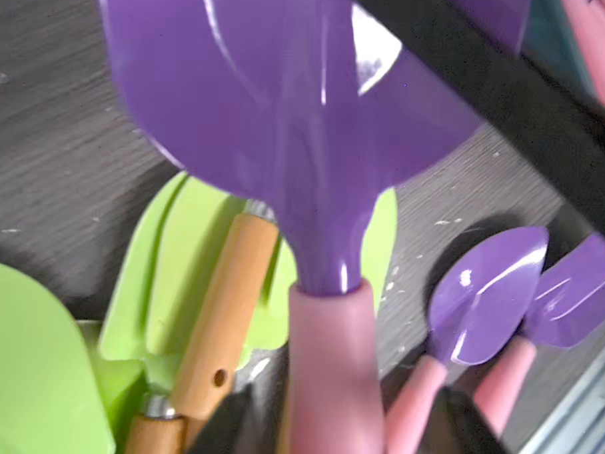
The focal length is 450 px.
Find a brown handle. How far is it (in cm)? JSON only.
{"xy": [202, 384], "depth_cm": 17.3}
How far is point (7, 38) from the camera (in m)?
0.174
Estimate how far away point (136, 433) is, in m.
0.181
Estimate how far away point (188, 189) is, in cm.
19.5
